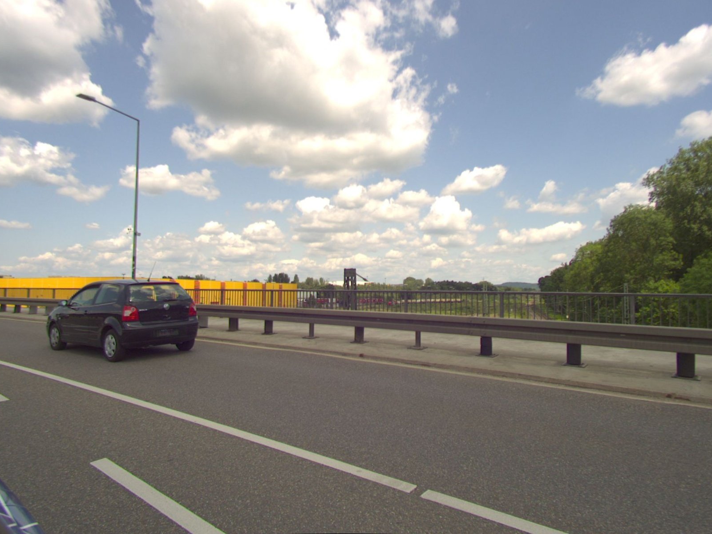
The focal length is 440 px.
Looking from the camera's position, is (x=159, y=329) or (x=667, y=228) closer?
(x=159, y=329)

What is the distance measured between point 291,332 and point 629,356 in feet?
23.0

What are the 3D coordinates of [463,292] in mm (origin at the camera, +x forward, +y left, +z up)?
(10482, -2498, -575)

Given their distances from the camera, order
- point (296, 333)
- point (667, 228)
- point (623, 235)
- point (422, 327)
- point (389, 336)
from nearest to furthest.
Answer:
point (422, 327) → point (389, 336) → point (296, 333) → point (667, 228) → point (623, 235)

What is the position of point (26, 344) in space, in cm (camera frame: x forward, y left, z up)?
(1022, 772, -176)

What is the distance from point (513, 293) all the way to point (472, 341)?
158cm

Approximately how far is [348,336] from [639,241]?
259 feet

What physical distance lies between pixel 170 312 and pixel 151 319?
304 mm

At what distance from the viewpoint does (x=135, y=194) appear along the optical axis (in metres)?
19.6

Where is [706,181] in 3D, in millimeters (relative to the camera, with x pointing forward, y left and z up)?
(71246, -55199, 13042)

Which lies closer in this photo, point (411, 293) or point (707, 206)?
point (411, 293)

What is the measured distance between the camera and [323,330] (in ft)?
36.6

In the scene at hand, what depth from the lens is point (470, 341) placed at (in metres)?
9.11

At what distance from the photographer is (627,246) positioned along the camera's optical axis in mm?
74456

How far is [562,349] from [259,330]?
7.15 meters

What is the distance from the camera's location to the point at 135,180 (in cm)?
1952

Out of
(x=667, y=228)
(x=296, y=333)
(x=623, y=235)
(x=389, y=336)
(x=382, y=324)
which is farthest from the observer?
(x=623, y=235)

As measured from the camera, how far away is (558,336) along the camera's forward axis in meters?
6.47

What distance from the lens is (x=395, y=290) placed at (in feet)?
38.1

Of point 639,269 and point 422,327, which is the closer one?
point 422,327

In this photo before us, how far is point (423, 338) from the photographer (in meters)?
9.48

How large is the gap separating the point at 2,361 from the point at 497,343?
9305 mm

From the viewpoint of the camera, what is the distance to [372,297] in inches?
479
